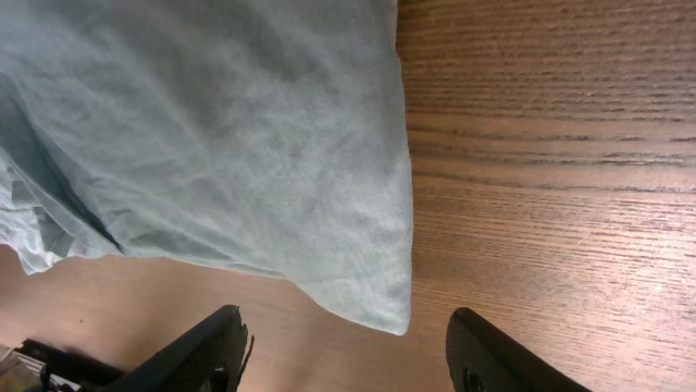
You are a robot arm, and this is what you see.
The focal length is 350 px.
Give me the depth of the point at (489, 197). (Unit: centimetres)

14.9 cm

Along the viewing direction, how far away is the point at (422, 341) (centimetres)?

21.1 cm

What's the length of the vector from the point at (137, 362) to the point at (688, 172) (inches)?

20.4 in

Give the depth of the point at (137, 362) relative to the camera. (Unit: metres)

0.420 m

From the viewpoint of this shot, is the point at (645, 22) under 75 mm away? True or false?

false

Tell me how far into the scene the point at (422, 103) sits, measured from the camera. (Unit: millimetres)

140 mm

